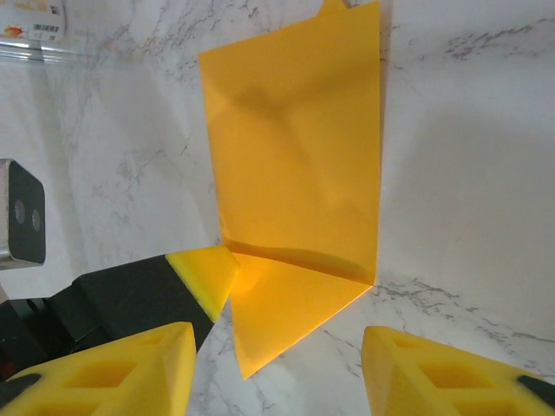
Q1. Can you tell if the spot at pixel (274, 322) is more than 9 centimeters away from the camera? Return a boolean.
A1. true

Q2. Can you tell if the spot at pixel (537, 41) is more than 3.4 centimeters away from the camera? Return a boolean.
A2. true

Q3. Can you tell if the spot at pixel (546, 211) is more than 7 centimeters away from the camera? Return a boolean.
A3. true

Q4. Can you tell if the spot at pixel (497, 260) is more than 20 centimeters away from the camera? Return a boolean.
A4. false

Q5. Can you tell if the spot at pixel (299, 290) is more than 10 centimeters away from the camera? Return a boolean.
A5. true

